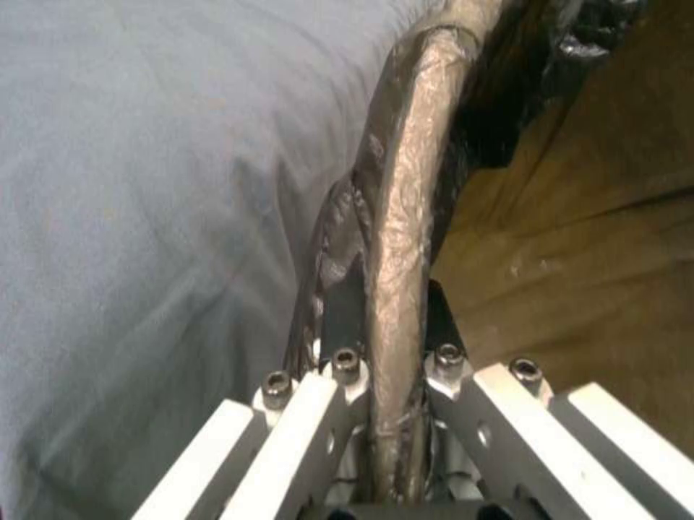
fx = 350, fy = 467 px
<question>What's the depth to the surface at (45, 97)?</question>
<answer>Around 15.7 cm.</answer>
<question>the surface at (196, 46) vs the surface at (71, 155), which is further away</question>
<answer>That's the surface at (196, 46).</answer>
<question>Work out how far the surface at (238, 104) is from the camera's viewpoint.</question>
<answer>I'd say 18.1 cm.</answer>
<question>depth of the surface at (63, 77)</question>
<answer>It's about 16.8 cm away.</answer>
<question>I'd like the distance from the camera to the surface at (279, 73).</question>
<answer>Around 20.8 cm.</answer>
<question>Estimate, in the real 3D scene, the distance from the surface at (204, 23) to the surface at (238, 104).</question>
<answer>I get 8.1 cm.</answer>
